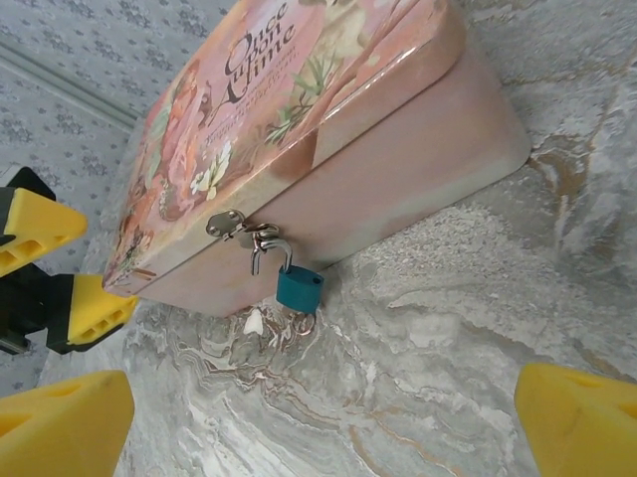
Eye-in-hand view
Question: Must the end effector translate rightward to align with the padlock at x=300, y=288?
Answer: No

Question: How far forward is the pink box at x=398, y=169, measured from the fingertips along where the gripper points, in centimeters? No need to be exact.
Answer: 9 centimeters

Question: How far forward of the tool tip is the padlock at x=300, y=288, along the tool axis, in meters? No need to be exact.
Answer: 0.11 meters

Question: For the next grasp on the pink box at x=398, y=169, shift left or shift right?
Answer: Right

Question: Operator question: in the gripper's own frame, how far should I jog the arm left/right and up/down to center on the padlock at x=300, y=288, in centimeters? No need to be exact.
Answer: Left 1 centimeter and down 4 centimeters

